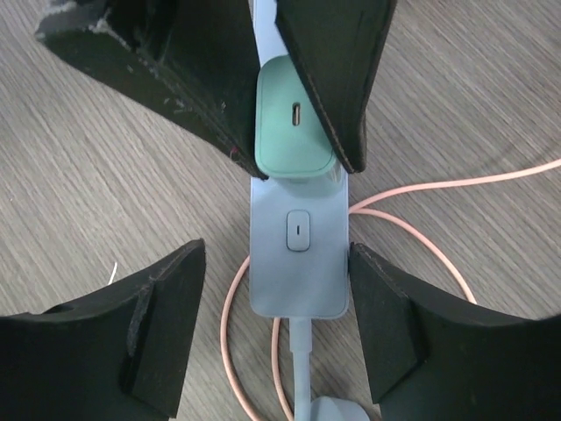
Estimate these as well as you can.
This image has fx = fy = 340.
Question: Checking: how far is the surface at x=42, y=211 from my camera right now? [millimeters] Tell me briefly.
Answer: Its depth is about 194 mm.

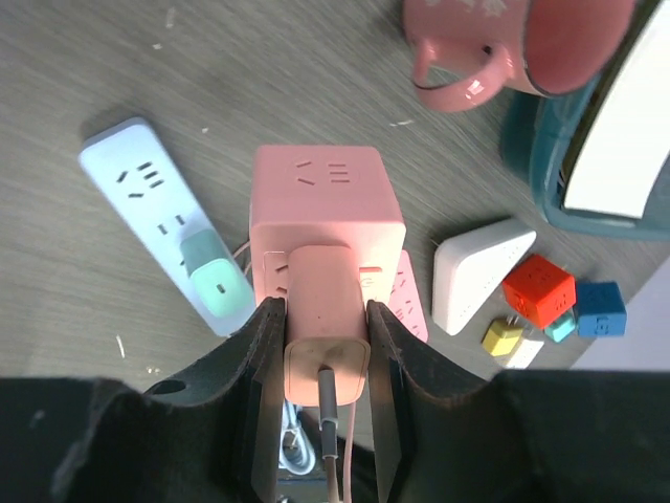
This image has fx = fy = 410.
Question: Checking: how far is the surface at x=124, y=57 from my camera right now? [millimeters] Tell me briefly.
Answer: Its depth is about 236 mm.

